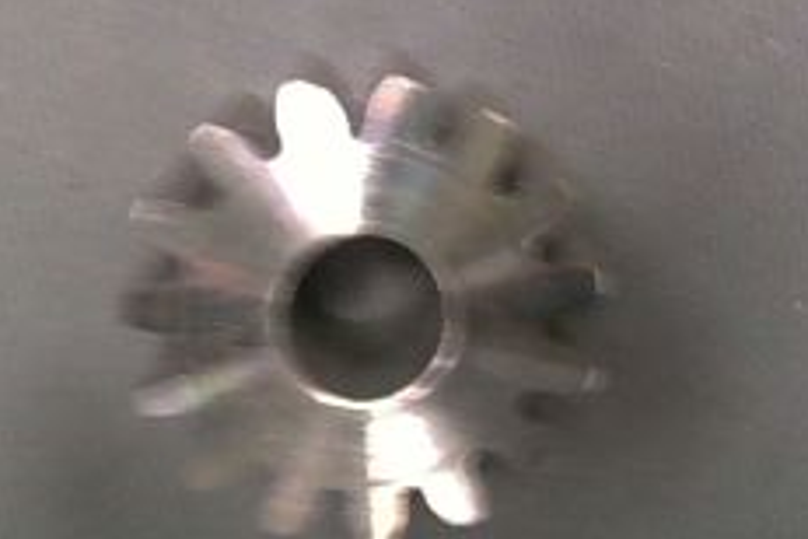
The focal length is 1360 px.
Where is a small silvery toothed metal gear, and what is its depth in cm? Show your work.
Location: (362, 292)
Edges: (142, 326), (603, 293)
Span in the image = sqrt((603 - 142)**2 + (326 - 293)**2) = 462 px
True span ~ 4.5 cm
Depth = focal length * true span / span in the image = 1360 * 4.5 / 462 = 13.2 cm
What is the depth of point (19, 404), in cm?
14.4
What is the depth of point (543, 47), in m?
0.142
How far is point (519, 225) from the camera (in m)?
0.125
